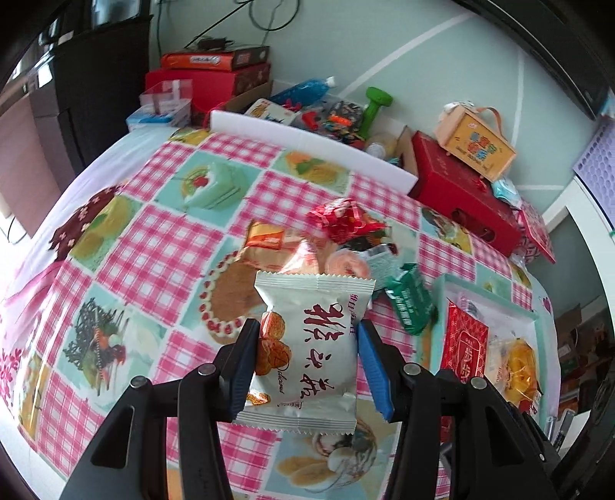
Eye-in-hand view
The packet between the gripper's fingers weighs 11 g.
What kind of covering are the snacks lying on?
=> A pink-and-white checked tablecloth with food pictures
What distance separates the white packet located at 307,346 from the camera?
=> It's 11 centimeters away.
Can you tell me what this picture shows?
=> A black two-fingered gripper is around a white snack packet above a table with a pink checked cloth, with other wrapped items and boxes further back.
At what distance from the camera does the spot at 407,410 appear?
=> The spot at 407,410 sits about 6 centimeters away.
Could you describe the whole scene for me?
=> A robot gripper reaches over a table covered in a pink checked cloth printed with pictures of food. Several shiny wrapped packets lie near the middle, and an open box on the right holds more of them. Red boxes, a white tray of odds and ends and a small orange box with a handle are along the back, against a pale green wall.
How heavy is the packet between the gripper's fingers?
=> 11 g
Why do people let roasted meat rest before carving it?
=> Resting helps the meat hold on to its juices when it is cut.
